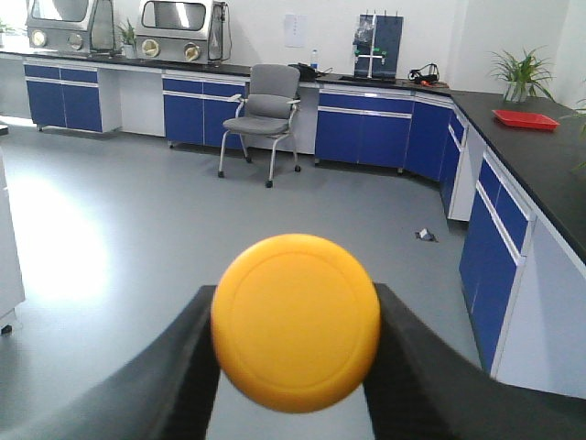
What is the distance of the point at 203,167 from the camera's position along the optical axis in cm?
394.9

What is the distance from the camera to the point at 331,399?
0.289ft

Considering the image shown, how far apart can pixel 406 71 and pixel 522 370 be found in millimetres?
3415

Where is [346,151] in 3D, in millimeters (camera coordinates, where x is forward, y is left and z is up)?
(4048, -480, 477)

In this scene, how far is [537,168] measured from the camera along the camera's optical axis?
5.037ft

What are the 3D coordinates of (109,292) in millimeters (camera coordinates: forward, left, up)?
(2039, 818, -392)

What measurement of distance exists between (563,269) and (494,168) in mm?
574

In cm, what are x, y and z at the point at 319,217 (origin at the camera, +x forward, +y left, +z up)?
(297.6, -17.3, -8.3)

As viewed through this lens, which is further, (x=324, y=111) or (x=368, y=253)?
(x=324, y=111)

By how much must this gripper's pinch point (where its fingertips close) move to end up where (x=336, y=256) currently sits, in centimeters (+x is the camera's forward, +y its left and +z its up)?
(-2.3, -0.9, 1.9)

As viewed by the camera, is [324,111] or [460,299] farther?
[324,111]

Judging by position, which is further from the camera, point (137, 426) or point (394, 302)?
point (394, 302)

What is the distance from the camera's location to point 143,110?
4686mm

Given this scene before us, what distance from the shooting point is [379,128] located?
3.910 metres

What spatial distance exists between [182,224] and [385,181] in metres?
1.827

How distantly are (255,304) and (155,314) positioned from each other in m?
1.938

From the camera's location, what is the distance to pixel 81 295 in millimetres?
2008

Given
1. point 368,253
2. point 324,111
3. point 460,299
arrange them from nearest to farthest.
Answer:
1. point 460,299
2. point 368,253
3. point 324,111

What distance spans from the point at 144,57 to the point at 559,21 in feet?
11.477

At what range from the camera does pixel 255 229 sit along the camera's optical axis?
2.743 m

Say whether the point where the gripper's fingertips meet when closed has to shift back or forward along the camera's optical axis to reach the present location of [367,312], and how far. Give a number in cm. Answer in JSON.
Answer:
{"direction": "back", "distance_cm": 2.6}

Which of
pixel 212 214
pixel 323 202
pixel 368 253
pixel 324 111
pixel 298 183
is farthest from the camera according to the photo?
pixel 324 111

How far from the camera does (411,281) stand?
2278 millimetres

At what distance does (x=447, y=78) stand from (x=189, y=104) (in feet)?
7.664

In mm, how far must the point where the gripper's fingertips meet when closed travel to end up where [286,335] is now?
32

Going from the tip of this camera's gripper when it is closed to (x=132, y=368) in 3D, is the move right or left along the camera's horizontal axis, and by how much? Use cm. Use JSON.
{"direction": "left", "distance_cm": 2.8}

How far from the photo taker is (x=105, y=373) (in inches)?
61.92
